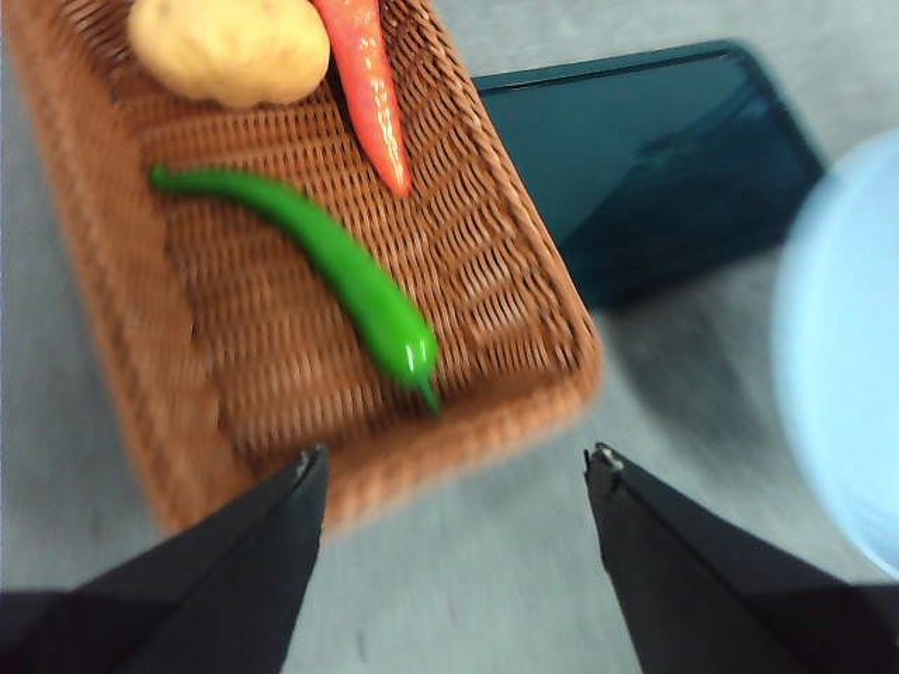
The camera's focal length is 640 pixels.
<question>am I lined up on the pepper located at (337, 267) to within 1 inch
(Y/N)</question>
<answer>N.</answer>
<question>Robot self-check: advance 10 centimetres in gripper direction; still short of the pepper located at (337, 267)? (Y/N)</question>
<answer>Y.</answer>
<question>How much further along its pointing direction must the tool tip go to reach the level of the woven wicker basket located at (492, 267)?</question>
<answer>Roughly 19.6 centimetres.</answer>
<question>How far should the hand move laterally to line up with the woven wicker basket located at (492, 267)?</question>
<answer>1.6 centimetres to the right.</answer>
